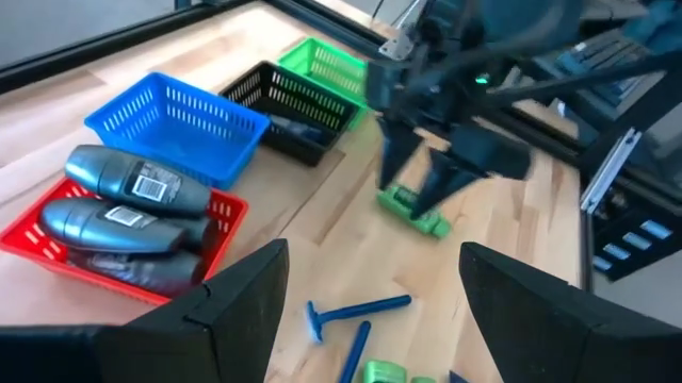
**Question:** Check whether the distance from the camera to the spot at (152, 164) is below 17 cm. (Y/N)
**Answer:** N.

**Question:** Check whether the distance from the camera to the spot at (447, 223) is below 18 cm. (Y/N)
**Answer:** N.

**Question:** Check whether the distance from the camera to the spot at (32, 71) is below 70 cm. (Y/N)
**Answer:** Y.

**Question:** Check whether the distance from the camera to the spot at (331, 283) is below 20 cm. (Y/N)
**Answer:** N.

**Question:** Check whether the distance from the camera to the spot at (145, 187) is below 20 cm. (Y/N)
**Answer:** N.

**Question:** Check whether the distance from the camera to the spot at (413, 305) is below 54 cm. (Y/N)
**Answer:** Y.

